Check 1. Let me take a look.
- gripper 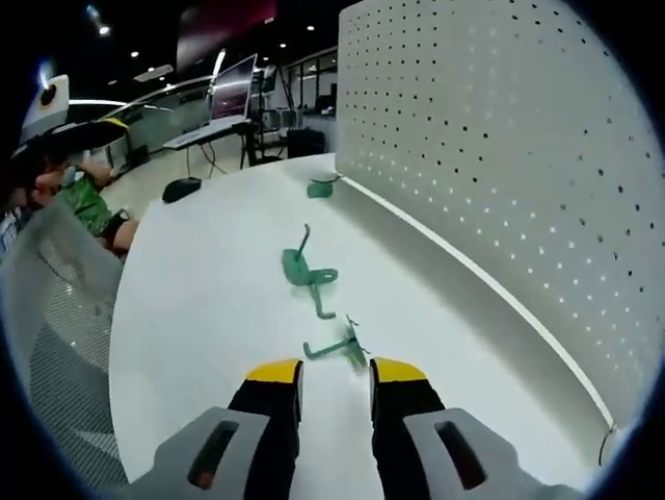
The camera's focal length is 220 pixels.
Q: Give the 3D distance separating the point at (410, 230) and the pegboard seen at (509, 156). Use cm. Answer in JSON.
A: {"result_cm": 17.0}
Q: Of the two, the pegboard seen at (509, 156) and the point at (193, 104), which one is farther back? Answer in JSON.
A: {"result": "point at (193, 104)"}
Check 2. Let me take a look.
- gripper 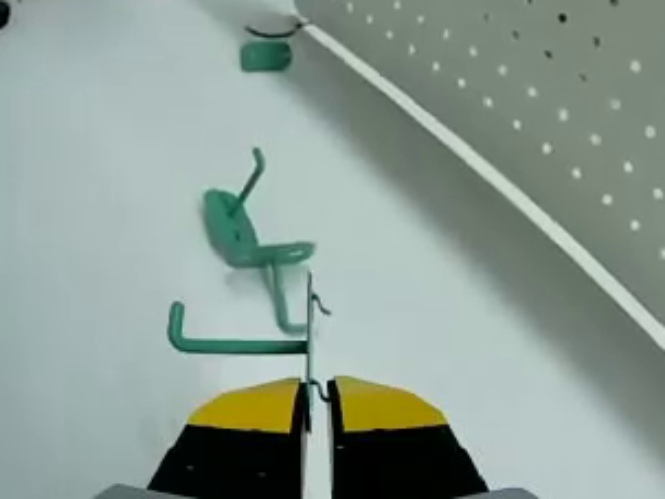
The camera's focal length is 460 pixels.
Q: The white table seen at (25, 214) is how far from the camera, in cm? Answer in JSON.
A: {"result_cm": 22.3}
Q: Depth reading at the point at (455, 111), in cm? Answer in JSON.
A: {"result_cm": 31.6}
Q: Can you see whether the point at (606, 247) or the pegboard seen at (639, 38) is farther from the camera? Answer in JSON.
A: {"result": "point at (606, 247)"}
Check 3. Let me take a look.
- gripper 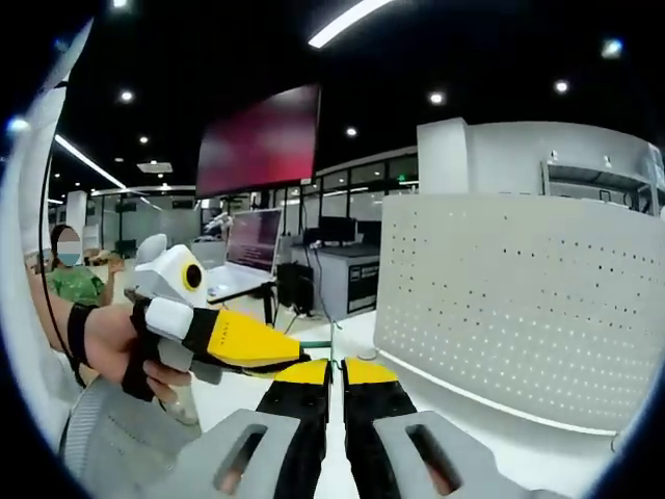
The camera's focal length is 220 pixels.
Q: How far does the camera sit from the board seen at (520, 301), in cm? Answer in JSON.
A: {"result_cm": 24.7}
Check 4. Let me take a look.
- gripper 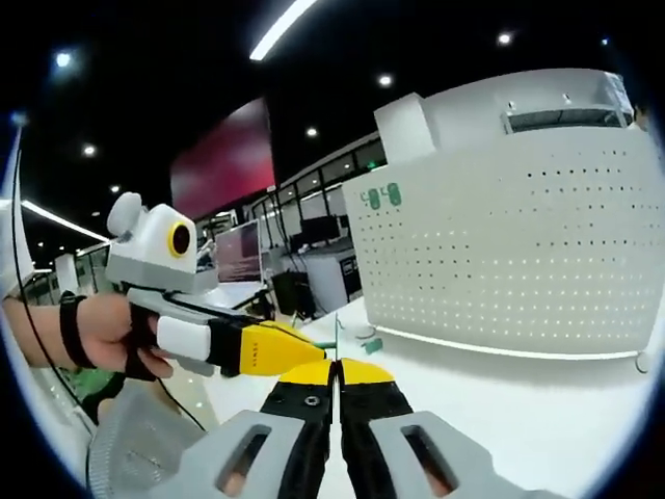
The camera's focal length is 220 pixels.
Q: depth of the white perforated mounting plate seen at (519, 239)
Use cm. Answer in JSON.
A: {"result_cm": 24.6}
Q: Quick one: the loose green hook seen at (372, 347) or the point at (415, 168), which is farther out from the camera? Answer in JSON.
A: {"result": "loose green hook seen at (372, 347)"}
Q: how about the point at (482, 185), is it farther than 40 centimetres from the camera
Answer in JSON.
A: {"result": false}
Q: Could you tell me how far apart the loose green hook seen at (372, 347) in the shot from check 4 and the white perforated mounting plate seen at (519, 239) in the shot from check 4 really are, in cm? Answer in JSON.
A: {"result_cm": 35.3}
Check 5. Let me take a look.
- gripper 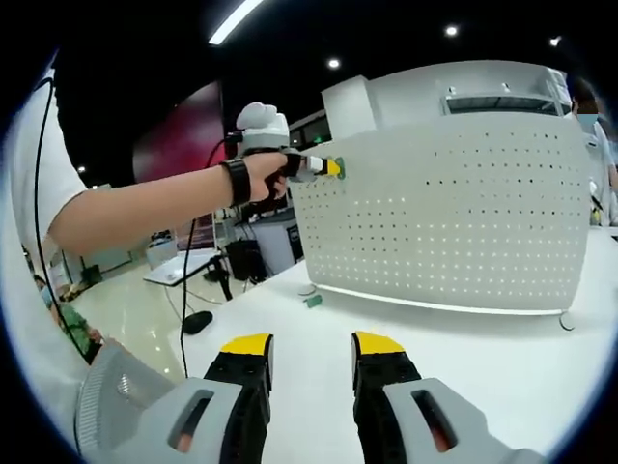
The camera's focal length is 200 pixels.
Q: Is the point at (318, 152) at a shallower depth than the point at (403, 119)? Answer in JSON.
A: {"result": true}
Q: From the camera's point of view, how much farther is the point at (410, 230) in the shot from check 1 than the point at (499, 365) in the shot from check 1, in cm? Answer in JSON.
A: {"result_cm": 15.5}
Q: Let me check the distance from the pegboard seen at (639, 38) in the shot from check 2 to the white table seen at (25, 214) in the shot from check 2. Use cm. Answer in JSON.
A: {"result_cm": 35.2}
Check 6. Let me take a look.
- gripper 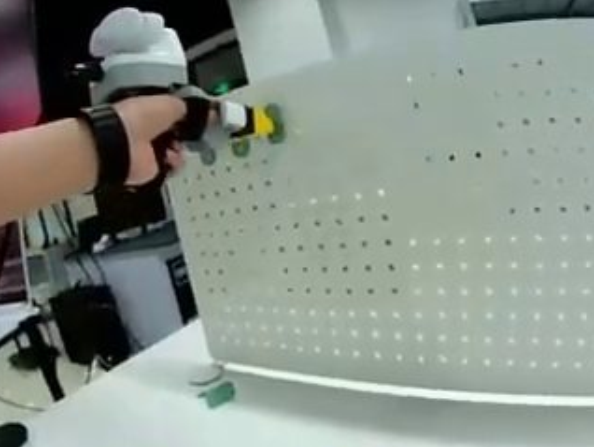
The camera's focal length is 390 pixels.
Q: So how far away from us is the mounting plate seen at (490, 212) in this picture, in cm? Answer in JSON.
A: {"result_cm": 33.8}
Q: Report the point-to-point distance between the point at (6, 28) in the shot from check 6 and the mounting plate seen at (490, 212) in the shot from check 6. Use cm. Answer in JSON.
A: {"result_cm": 80.0}
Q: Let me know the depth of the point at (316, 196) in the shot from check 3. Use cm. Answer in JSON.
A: {"result_cm": 534.5}
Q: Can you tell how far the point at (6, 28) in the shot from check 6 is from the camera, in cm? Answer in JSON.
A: {"result_cm": 51.8}
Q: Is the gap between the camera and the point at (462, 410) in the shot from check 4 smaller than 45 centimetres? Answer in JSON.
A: {"result": true}
